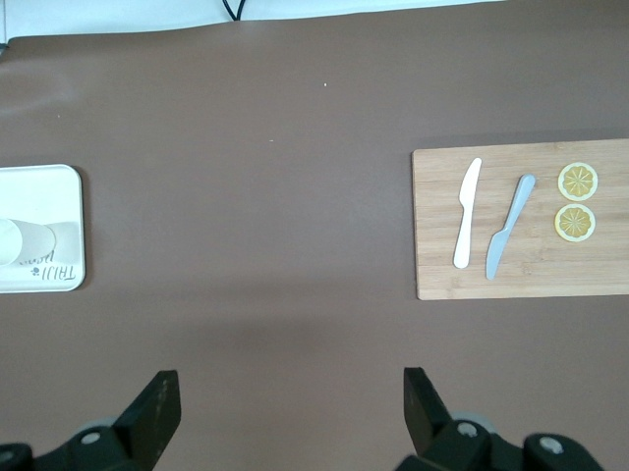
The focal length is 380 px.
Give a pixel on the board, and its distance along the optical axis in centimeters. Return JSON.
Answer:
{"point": [521, 280], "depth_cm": 59}
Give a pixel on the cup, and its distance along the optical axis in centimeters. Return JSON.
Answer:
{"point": [22, 240], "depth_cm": 58}
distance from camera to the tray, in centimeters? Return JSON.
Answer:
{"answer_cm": 66}
